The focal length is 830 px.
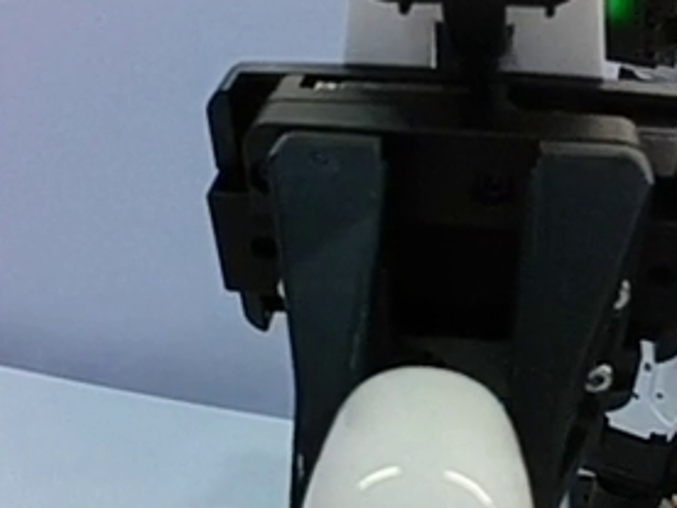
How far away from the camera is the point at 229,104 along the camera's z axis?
0.527 feet

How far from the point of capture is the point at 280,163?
0.137 meters

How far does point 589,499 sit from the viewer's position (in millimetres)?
674

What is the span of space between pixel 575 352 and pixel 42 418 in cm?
79.0

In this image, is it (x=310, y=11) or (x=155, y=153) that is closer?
(x=310, y=11)

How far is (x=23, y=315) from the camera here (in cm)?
95.8

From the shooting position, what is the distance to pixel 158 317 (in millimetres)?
922

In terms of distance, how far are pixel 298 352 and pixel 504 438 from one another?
51 millimetres

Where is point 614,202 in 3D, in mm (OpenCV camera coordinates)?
(43, -8, 127)

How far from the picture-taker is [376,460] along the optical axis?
0.239 ft

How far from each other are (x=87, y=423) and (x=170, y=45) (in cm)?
39.6

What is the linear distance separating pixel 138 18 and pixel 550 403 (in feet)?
2.613

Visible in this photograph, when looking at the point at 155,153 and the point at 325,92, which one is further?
the point at 155,153

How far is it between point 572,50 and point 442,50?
29mm

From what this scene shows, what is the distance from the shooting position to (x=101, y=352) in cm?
95.0

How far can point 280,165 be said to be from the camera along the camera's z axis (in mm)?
137

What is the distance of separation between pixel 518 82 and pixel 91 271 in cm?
82.8

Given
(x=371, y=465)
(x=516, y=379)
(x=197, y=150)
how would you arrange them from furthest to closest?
1. (x=197, y=150)
2. (x=516, y=379)
3. (x=371, y=465)

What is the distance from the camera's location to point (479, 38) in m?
0.170

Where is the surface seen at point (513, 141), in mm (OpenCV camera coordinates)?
(30, -19, 138)

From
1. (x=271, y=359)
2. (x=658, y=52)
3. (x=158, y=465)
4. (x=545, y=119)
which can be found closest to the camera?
(x=545, y=119)

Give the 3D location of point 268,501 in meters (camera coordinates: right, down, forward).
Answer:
(-0.064, 0.220, 0.720)

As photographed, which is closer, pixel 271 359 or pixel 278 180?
pixel 278 180
